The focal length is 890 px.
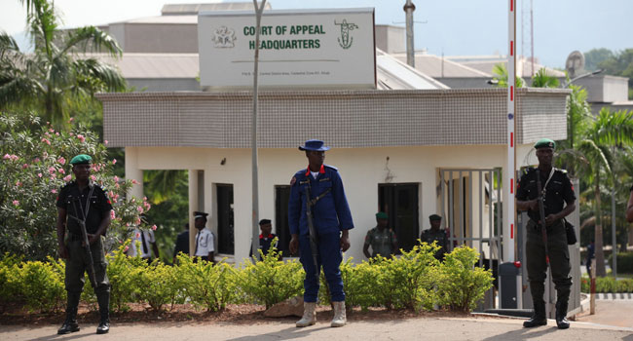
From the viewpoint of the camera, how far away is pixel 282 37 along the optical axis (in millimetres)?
14328

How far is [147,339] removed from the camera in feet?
24.5

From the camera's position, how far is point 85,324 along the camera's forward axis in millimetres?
8188

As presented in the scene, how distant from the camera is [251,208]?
14391 mm

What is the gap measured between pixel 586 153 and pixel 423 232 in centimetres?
1716

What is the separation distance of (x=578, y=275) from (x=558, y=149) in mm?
17706

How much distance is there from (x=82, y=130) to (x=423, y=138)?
17.2 feet

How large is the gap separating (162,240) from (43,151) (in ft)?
85.7

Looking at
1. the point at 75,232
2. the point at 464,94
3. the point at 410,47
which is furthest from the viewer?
the point at 410,47

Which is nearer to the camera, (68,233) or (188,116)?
(68,233)

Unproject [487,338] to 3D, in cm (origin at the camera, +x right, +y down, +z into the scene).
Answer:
(138, 136, 720)

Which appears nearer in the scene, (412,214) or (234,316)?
(234,316)

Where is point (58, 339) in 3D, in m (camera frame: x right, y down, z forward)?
(-2.17, 1.42, 7.51)

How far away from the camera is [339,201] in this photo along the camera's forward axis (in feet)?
25.4

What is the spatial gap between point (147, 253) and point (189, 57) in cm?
4685

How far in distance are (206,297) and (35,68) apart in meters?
16.3

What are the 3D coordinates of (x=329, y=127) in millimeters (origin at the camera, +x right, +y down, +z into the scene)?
(202, -665, 13664)

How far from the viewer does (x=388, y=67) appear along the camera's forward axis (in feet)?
59.4

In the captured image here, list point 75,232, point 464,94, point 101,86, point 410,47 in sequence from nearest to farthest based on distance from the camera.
point 75,232 → point 464,94 → point 101,86 → point 410,47

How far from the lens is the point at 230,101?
1388 cm

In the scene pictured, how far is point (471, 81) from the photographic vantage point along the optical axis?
59844 millimetres

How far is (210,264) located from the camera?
8.57m

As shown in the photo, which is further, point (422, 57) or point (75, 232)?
point (422, 57)
